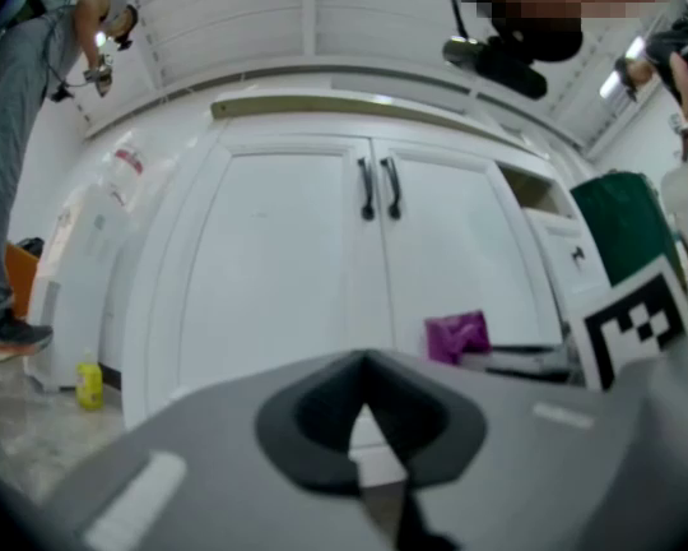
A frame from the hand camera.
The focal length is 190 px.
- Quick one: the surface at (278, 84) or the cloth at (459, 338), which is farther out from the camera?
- the surface at (278, 84)
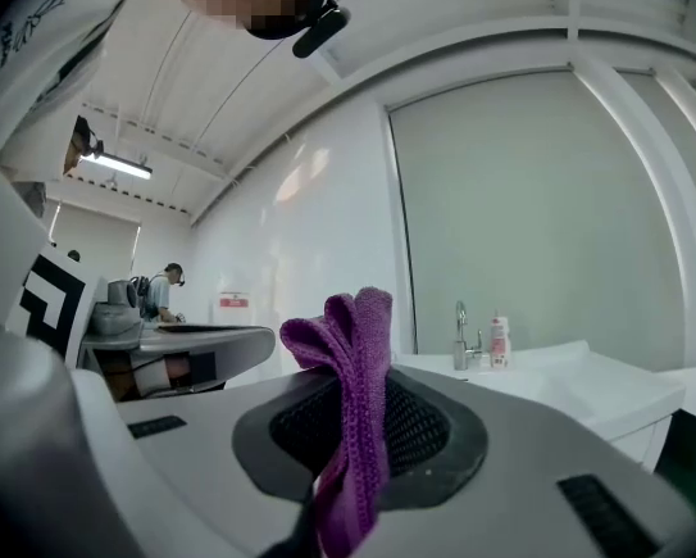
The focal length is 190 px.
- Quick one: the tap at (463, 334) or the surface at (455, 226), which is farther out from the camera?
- the surface at (455, 226)
